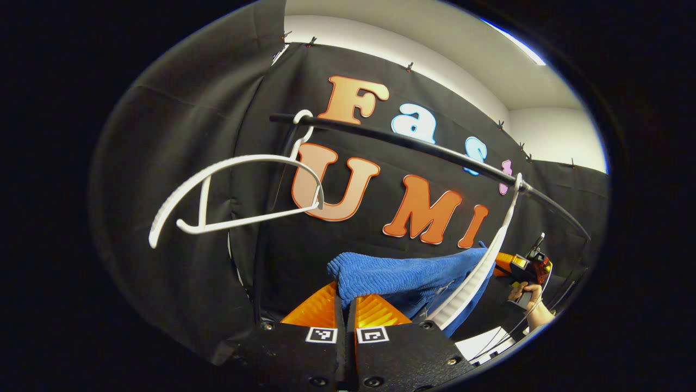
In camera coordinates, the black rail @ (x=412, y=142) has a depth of 8.2 inches.
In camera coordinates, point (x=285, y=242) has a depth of 27.5 inches.
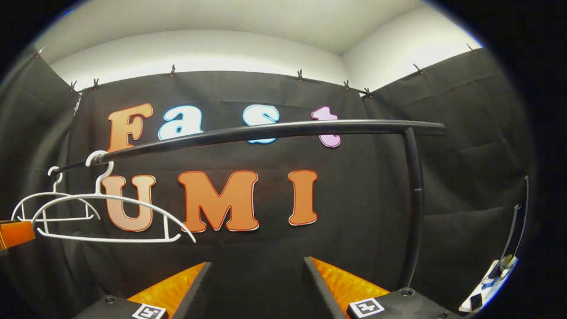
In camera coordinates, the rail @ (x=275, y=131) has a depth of 8.0 inches.
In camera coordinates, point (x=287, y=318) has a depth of 30.1 inches.
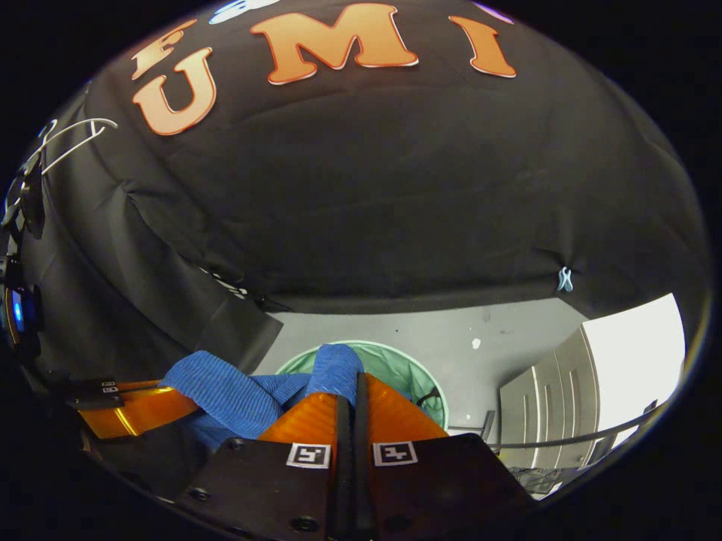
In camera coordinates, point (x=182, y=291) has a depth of 31.3 inches.
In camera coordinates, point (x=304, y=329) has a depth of 46.6 inches.
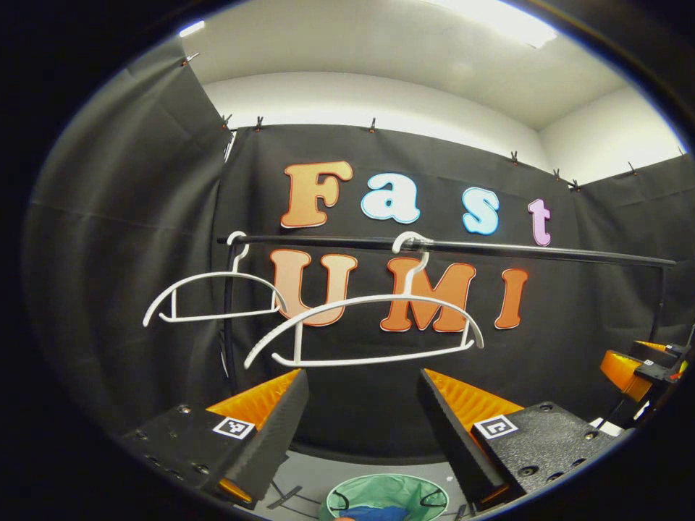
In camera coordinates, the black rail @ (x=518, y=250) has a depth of 8.3 inches.
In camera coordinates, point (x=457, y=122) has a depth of 37.0 inches.
